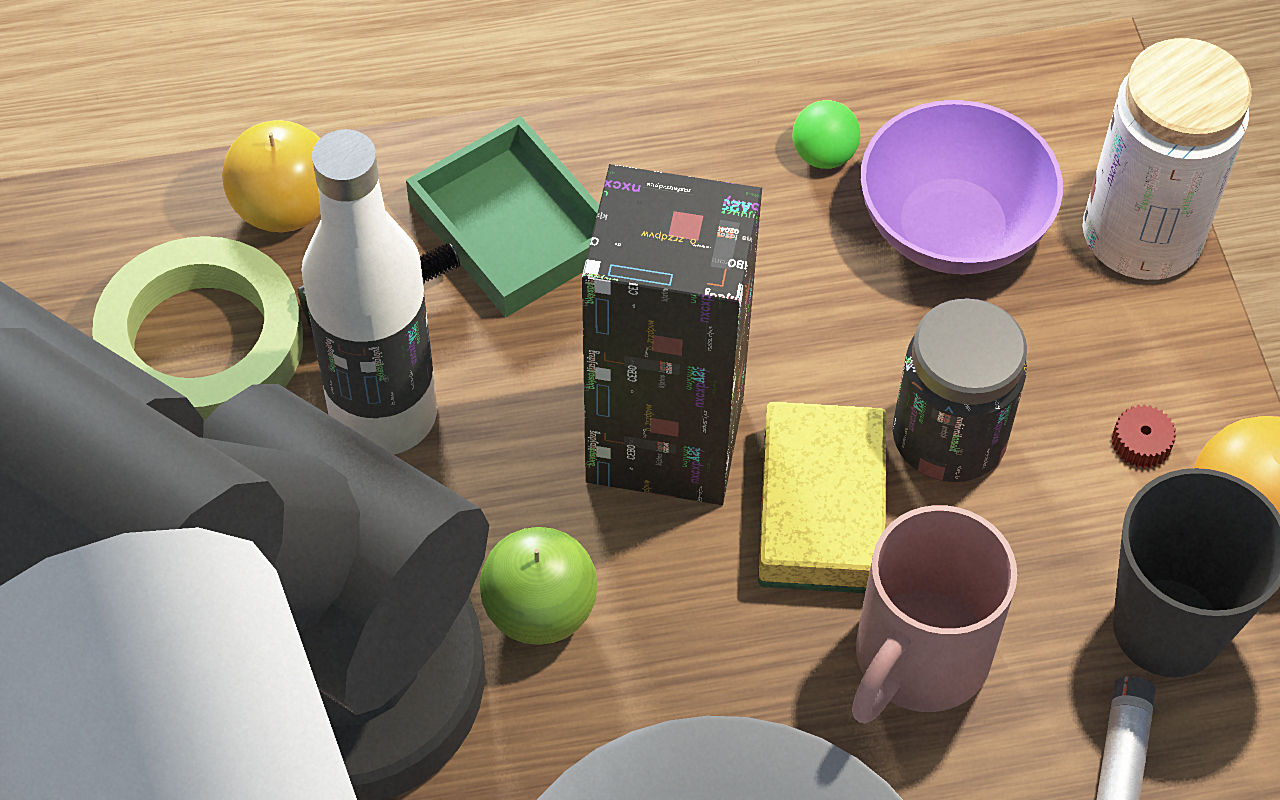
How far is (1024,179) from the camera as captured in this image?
1.400 meters

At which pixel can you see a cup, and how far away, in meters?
(1195,564), 1.266 meters

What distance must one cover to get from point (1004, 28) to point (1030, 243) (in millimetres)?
1180

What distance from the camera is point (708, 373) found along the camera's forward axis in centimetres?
119.7

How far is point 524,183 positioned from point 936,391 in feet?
0.996

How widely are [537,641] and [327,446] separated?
0.193 meters

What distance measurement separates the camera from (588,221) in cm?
140.1

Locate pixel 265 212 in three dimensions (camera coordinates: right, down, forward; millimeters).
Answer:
(-211, -106, 1362)

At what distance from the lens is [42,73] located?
7.988 ft

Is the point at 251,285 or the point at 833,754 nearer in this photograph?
the point at 833,754

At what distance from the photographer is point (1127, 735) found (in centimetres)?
121.7

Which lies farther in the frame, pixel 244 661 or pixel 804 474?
pixel 804 474

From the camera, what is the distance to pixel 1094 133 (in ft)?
4.736

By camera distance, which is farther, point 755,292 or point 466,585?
point 755,292

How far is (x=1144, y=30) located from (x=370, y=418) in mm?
1417

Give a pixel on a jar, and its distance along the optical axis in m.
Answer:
(960, 390), 1.237 m

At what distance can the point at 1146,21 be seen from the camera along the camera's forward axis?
248.6cm

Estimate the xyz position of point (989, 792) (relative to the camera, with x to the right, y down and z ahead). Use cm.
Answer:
(17.7, 19.9, 122.2)

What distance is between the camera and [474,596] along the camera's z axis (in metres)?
1.277
